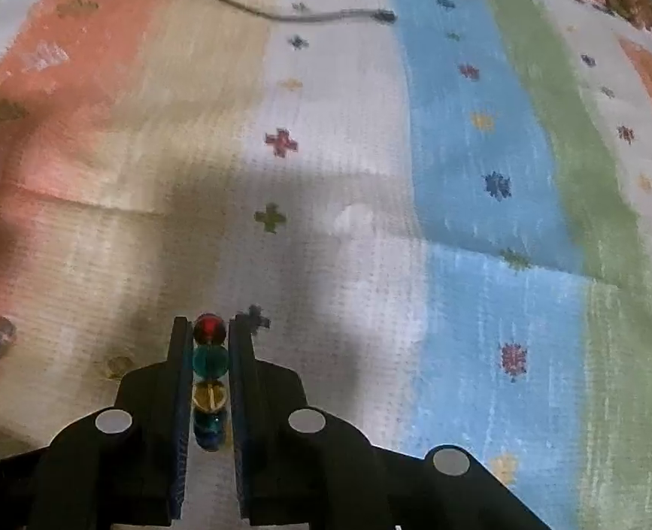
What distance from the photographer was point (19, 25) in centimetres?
28.0

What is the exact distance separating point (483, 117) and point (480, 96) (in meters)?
0.025

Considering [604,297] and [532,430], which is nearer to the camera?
[532,430]

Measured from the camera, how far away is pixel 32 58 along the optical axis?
26.7cm

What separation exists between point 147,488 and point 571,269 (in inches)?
10.84

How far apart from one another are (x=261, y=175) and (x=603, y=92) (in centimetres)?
38.2

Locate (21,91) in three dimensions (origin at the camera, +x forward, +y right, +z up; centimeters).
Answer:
(25.0, -20.4, 11.9)

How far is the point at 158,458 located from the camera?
0.230 feet

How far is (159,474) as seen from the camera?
6.7cm

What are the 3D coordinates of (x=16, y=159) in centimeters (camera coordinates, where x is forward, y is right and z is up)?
(22.6, -18.3, 6.2)

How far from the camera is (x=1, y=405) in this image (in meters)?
0.168

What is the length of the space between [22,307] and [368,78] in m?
0.268

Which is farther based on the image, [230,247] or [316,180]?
[316,180]

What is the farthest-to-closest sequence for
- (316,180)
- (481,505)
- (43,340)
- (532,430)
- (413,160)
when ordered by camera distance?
(413,160) > (316,180) > (532,430) > (43,340) > (481,505)

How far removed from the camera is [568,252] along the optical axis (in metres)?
0.272

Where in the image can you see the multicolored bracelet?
(208, 377)

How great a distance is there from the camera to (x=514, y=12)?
1.406 ft

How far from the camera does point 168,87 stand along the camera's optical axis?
0.905ft
